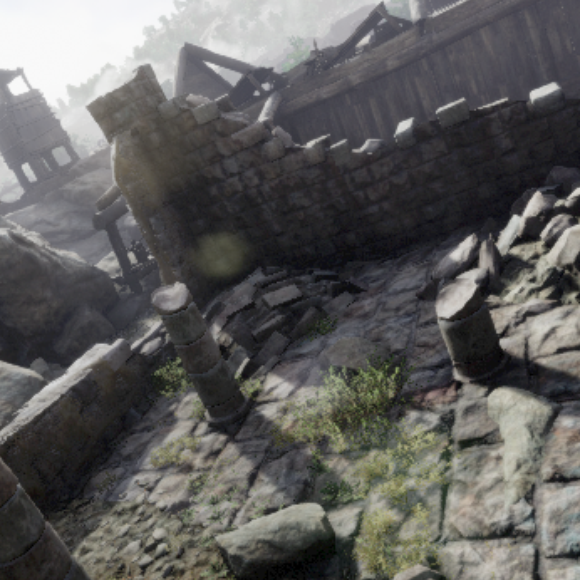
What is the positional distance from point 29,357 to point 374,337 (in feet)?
38.1

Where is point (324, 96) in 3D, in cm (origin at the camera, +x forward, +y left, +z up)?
(1675, -101, 591)

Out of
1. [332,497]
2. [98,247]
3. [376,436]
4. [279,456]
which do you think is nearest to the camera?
[332,497]

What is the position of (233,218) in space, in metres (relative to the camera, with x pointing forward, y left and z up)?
(12.65, 1.35, 1.66)

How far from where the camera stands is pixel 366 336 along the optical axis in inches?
352

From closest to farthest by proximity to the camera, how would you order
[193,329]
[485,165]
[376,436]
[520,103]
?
1. [376,436]
2. [193,329]
3. [520,103]
4. [485,165]

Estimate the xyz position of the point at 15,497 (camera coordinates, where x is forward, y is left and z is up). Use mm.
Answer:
(4779, 2549, -1923)

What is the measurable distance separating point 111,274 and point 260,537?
16.9m

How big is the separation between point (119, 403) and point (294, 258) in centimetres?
527

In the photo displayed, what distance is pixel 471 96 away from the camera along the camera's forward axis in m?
15.8

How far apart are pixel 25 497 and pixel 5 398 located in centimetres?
632

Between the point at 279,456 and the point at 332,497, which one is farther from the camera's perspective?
the point at 279,456

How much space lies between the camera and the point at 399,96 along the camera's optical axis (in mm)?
16305

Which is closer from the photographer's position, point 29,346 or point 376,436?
point 376,436

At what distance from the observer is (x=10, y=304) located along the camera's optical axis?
15.3m

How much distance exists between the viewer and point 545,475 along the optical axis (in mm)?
5012

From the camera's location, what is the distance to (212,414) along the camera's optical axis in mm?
8283

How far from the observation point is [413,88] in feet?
52.9

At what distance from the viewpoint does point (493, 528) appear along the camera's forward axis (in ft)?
15.5

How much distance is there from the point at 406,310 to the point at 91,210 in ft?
93.6

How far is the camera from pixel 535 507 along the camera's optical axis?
15.6ft

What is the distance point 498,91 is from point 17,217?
28.5 meters

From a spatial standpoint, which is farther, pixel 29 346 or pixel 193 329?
pixel 29 346
